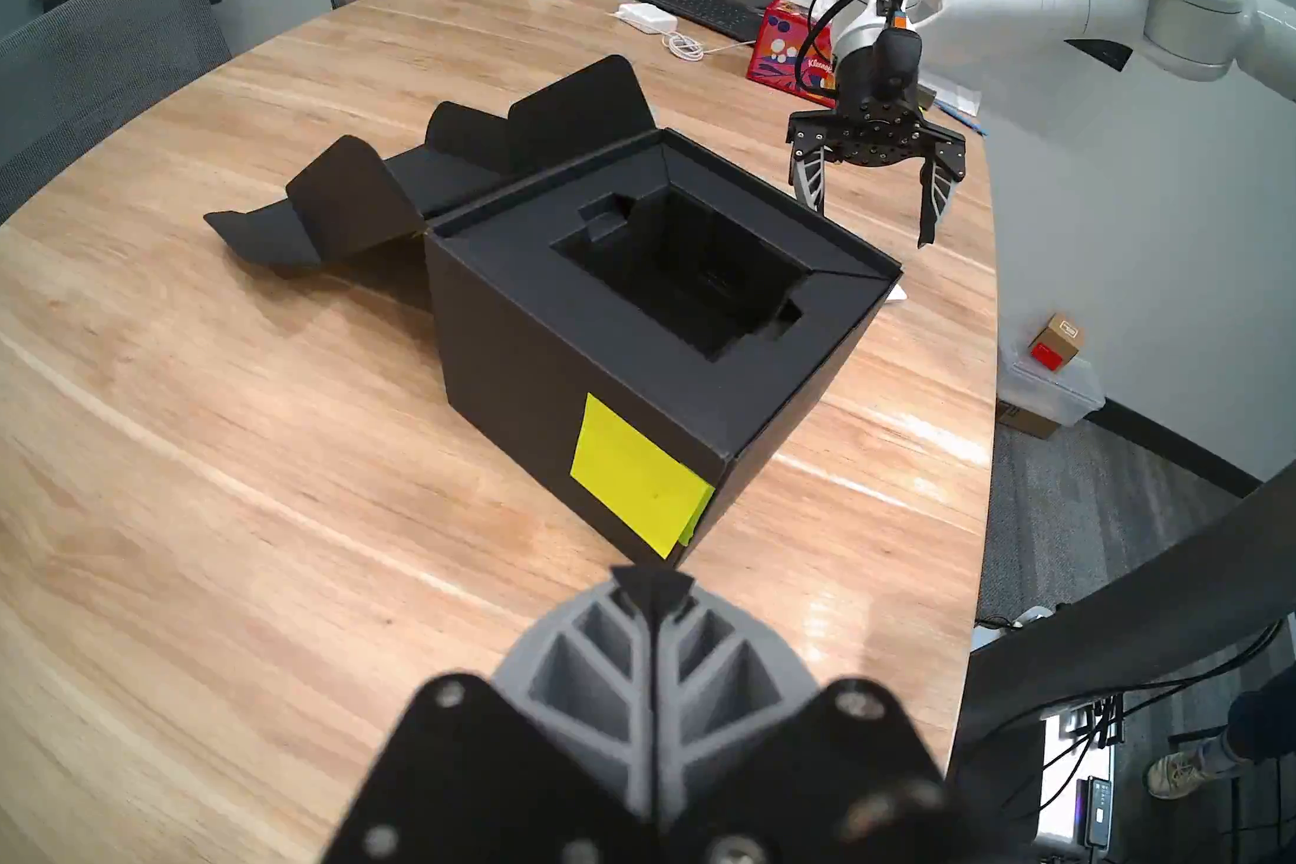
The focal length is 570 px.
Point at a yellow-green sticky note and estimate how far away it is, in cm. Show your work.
Pixel: (646, 489)
Endpoints: (578, 438), (694, 527)
Span in pixels = √((694 - 578)² + (527 - 438)²) = 146 px
True span ≈ 8.2 cm
Distance from the camera = focal length × true span / span in pixels = 570 × 8.2 / 146 = 32.0 cm
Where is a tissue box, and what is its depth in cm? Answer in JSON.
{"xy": [782, 30], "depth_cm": 86.1}
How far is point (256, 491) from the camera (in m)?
0.35
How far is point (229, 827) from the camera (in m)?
0.24
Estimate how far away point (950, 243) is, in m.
0.73
